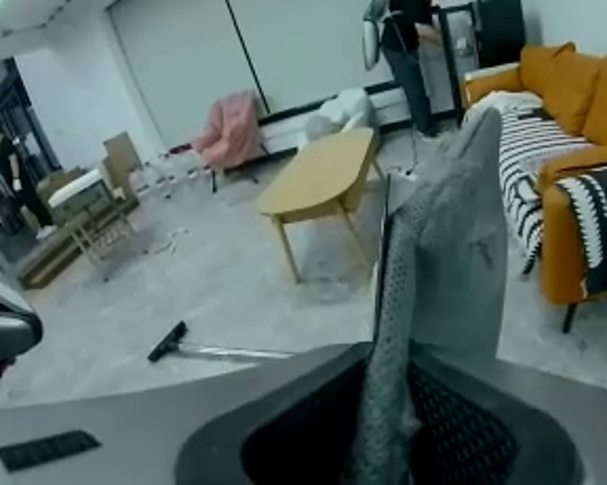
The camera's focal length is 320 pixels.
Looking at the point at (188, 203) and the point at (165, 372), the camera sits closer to the point at (165, 372).
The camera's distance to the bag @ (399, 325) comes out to 0.1 metres.
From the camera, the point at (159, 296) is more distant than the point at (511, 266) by 1.0 metres.
